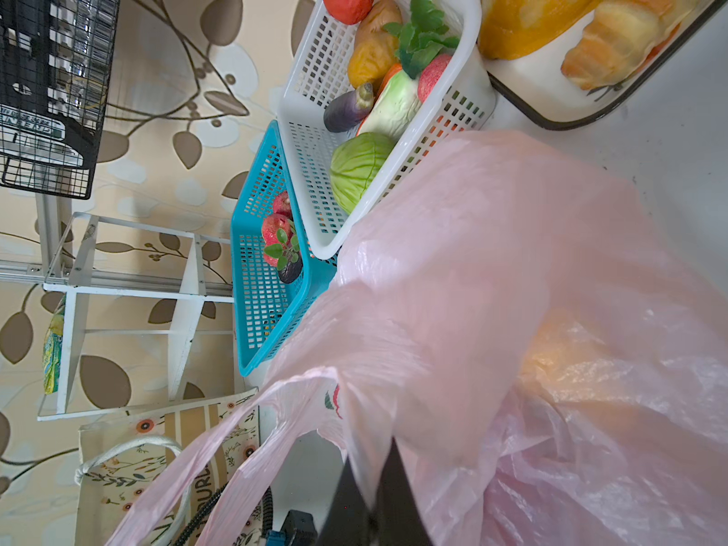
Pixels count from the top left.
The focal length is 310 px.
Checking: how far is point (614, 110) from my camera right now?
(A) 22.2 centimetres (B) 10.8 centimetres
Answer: (A) 22.2 centimetres
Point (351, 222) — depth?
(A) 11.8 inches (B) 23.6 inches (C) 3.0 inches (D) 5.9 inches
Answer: (A) 11.8 inches
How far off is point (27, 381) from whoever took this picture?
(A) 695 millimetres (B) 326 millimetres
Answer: (A) 695 millimetres
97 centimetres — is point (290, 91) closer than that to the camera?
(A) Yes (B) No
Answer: (A) Yes
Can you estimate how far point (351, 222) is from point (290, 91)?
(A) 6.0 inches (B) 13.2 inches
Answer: (B) 13.2 inches
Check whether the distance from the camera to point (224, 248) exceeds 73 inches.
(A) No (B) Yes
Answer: (A) No
